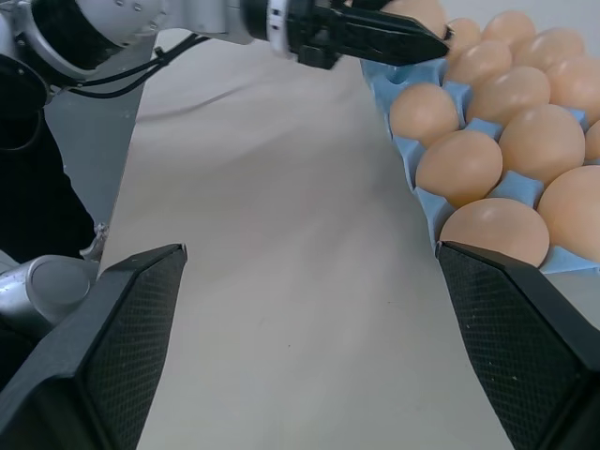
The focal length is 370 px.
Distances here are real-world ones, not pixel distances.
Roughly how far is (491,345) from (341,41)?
0.608 ft

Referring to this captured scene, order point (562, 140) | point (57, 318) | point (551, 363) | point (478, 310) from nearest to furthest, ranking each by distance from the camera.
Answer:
point (551, 363) < point (478, 310) < point (562, 140) < point (57, 318)

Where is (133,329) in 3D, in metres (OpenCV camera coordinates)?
(-0.030, 0.019, 0.068)

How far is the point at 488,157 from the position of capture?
169mm

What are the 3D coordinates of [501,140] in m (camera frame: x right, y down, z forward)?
(0.104, -0.043, 0.185)

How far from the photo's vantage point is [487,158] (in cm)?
16.9

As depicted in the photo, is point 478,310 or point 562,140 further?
point 562,140

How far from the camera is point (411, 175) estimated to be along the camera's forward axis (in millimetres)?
197

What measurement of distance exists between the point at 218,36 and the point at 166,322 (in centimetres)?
21.8

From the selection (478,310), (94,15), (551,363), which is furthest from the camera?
(94,15)

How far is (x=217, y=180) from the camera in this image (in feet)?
0.879

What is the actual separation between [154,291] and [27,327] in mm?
323

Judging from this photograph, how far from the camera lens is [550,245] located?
0.492 ft

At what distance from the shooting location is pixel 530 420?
0.214 ft

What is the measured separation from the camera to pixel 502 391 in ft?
0.240

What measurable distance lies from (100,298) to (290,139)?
0.769 feet

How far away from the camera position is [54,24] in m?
0.233

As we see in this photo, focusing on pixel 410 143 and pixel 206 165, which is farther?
pixel 206 165

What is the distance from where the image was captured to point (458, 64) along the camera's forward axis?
22.8 cm

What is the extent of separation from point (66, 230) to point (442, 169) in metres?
0.840

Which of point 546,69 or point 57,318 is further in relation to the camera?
point 57,318

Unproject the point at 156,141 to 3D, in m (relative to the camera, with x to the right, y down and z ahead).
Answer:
(-0.119, -0.071, 0.314)

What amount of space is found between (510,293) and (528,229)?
90mm
